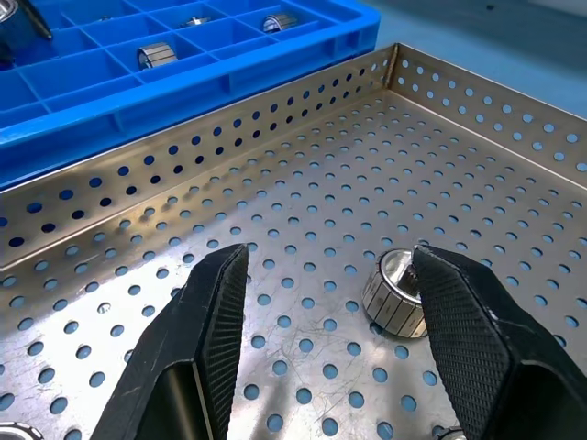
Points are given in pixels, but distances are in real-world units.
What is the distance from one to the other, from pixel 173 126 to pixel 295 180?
8.2 centimetres

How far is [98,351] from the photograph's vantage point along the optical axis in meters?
0.153

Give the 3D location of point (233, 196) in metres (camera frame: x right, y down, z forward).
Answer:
(-0.034, -0.015, 0.224)

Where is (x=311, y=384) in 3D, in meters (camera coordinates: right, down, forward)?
(0.009, 0.068, 0.149)

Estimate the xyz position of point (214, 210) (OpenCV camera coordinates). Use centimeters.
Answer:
(-4.5, -0.6, 21.6)

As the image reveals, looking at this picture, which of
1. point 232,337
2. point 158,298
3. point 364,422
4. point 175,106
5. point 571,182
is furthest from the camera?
point 571,182

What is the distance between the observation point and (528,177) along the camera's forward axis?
0.820ft

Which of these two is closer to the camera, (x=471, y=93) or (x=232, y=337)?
(x=232, y=337)

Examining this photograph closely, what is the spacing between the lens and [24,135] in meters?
0.161

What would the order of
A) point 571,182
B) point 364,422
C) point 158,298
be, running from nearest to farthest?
point 364,422 → point 158,298 → point 571,182

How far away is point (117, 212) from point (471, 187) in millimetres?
224

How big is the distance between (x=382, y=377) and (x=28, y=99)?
27.9 cm

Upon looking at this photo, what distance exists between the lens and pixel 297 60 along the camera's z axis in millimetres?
251

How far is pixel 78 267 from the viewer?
185 millimetres

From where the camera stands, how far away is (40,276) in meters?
0.178

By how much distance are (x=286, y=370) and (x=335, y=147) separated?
0.541 ft

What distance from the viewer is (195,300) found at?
0.231 feet

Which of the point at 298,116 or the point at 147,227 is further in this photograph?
the point at 298,116

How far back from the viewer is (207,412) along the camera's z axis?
0.208 ft

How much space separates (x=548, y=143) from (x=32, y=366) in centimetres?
32.5

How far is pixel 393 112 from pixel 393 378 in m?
0.219

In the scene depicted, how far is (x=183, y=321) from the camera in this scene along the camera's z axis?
0.066 m

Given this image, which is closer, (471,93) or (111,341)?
(111,341)
